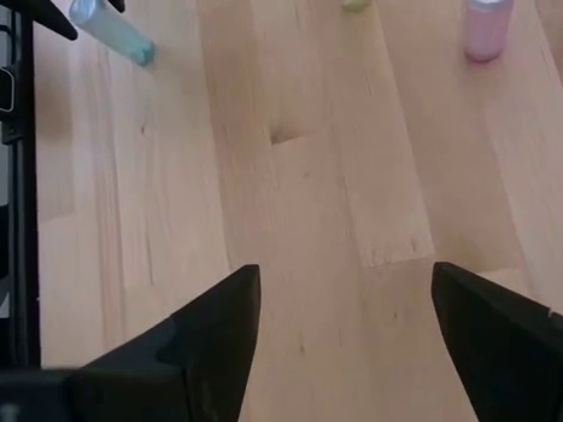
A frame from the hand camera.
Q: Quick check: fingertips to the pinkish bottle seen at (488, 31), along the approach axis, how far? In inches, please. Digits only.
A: 5.6
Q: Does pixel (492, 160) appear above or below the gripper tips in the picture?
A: above
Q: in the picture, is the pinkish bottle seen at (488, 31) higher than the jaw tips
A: yes
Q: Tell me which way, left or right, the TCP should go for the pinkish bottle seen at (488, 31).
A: right
